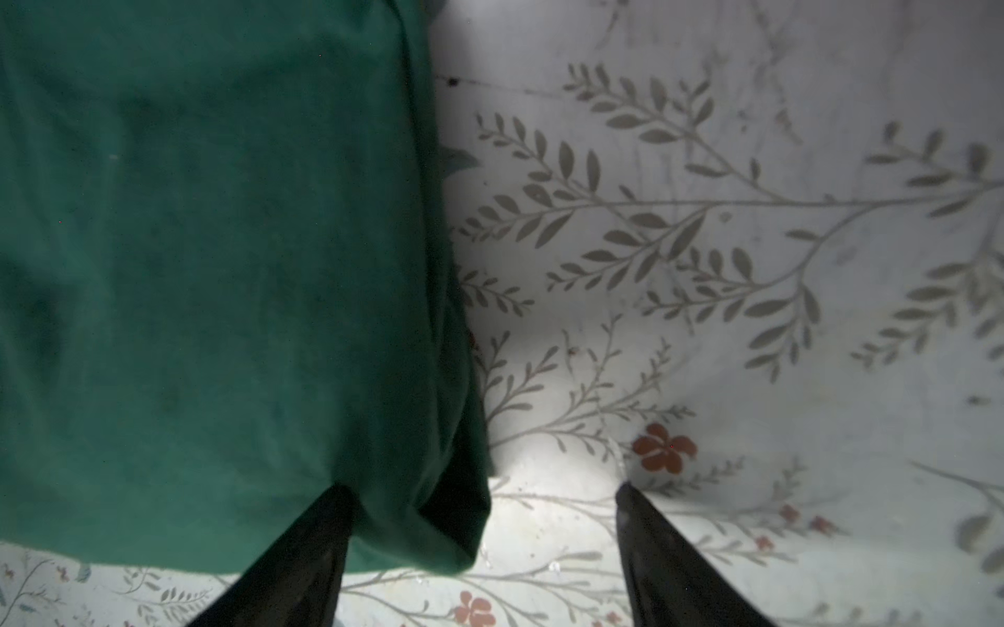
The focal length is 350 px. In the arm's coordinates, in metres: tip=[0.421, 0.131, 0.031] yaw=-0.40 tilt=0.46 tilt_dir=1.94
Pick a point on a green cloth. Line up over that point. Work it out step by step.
Green cloth: pixel (235, 349)
Going straight down, the gripper lands at: (501, 465)
Offset right in the picture ≈ -0.053 m
Offset up in the picture ≈ 0.041 m
Picture right, in the arm's axes = (cos(yaw), sin(yaw)) = (cos(-0.40), sin(-0.40)) = (0.921, -0.389)
Picture up, in the arm's axes = (-sin(yaw), cos(yaw)) = (0.389, 0.921)
Move = offset right × picture right + offset up × picture up = -0.053 × (0.921, -0.389) + 0.041 × (0.389, 0.921) = (-0.033, 0.058) m
Target = tip + move = (0.421, 0.131) + (-0.033, 0.058) = (0.388, 0.189) m
Distance to move = √((-0.033)² + 0.058²) = 0.067 m
Already lined up (within 0.02 m)? 0.067 ≥ 0.02, so no
